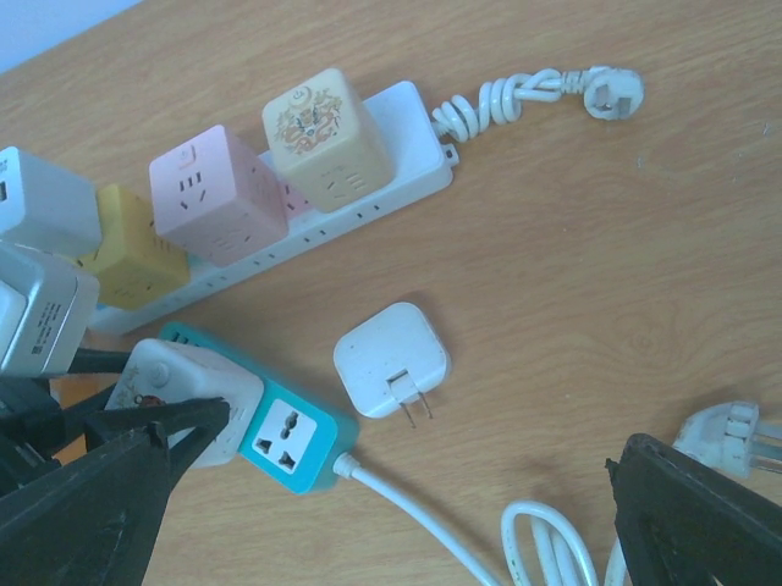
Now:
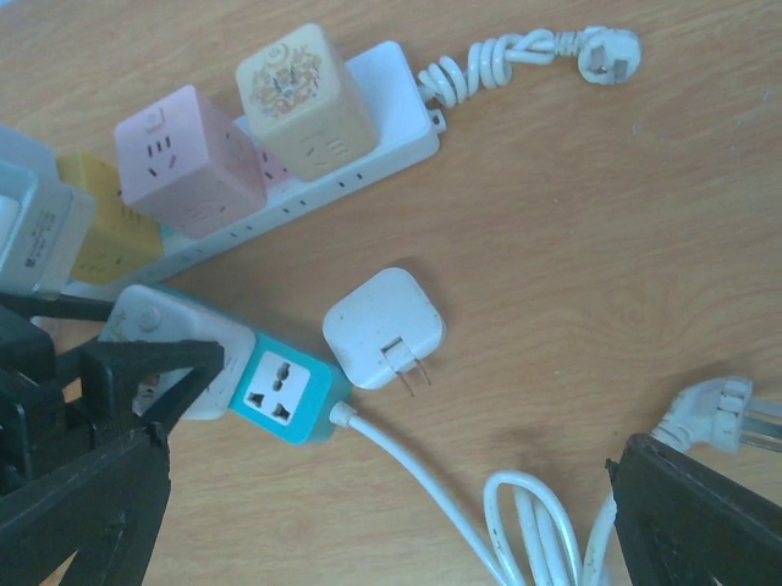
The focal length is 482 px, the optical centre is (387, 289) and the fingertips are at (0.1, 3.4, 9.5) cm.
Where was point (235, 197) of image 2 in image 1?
[259, 227]
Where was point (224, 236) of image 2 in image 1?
[247, 264]
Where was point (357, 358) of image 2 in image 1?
[364, 387]
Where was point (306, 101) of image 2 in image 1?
[327, 140]
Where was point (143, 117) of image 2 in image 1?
[176, 154]
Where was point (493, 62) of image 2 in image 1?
[502, 100]
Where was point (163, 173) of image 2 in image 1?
[193, 206]
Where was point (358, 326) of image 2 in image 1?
[367, 356]
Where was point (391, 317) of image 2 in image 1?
[398, 349]
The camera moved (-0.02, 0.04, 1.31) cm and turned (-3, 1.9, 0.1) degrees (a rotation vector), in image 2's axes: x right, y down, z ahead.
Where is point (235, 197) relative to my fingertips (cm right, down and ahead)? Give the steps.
In image 1: (259, 227)
Lens distortion: small
Without the rotation = (259, 227) rotated by (3, -1.9, -0.1) degrees = (240, 201)
Disparity in x = 240 - 235 = 5 px, too small to triangulate
Depth by eye ≈ 28.7 cm
Right of the camera = (x - centre x) * depth / focal length = (235 - 387) * 28.7 / 482 = -9.1 cm
Down from the camera = (y - centre y) * depth / focal length = (197 - 289) * 28.7 / 482 = -5.5 cm
From the fingertips = (right, down, depth) - fingertips = (-9.1, -5.5, 28.7) - (0.1, 3.4, 9.5) = (-9.2, -8.9, 19.2) cm
Would the fingertips close on that exact spot? no
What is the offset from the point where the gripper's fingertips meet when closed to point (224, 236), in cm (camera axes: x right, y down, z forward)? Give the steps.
In image 1: (247, 264)
Lens distortion: small
Without the rotation = (247, 264) rotated by (3, -1.9, -0.1) degrees = (229, 238)
Disparity in x = 229 - 224 = 5 px, too small to triangulate
Depth by eye ≈ 32.5 cm
Right of the camera = (x - centre x) * depth / focal length = (224 - 387) * 32.5 / 482 = -11.0 cm
Down from the camera = (y - centre y) * depth / focal length = (236 - 289) * 32.5 / 482 = -3.6 cm
From the fingertips = (right, down, depth) - fingertips = (-11.0, -3.6, 32.5) - (0.1, 3.4, 9.5) = (-11.1, -7.0, 23.0) cm
Would the fingertips close on that exact spot? no
